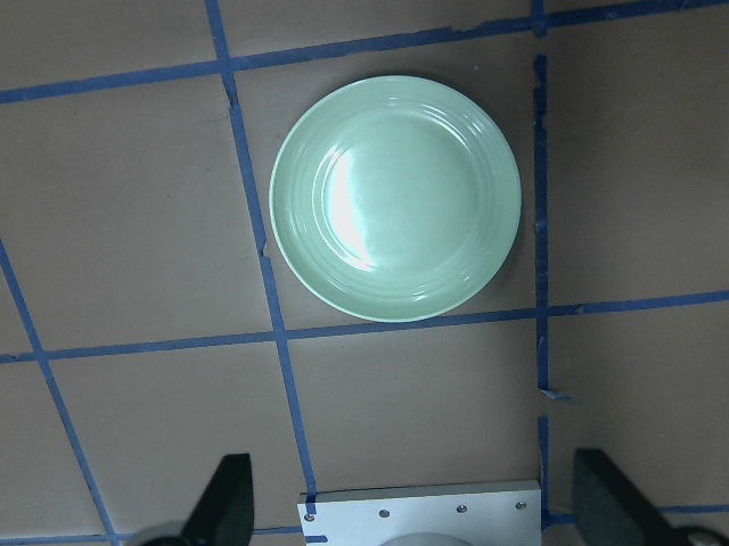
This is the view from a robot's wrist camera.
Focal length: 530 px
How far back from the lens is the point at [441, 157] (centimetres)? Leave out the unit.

42.1

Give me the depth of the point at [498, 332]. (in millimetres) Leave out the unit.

480

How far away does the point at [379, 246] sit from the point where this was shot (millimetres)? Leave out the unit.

452

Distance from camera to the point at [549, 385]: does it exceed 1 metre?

no

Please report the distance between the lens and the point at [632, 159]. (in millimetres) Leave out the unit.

418

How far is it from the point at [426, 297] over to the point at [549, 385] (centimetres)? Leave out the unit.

15.1

